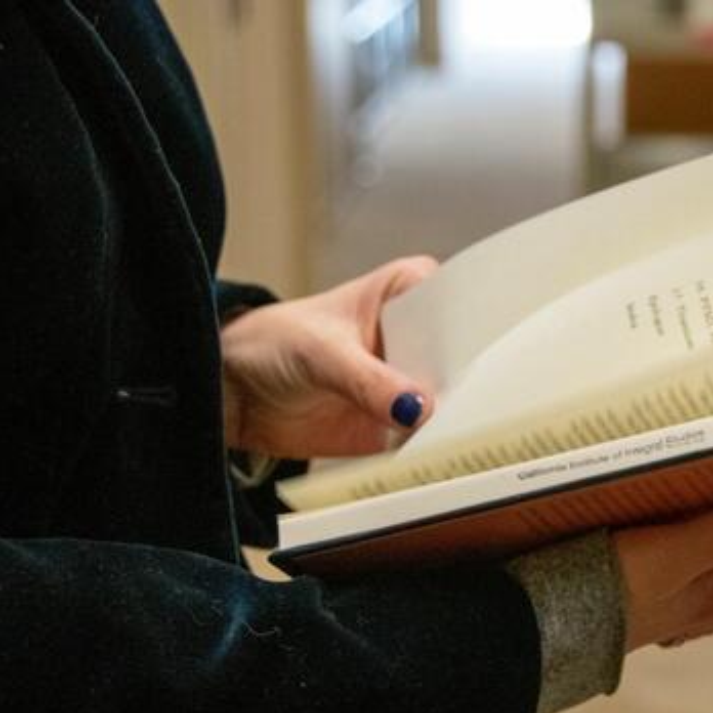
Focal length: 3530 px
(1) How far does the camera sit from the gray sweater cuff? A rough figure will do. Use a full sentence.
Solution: The gray sweater cuff appears at a camera distance of 4 feet.
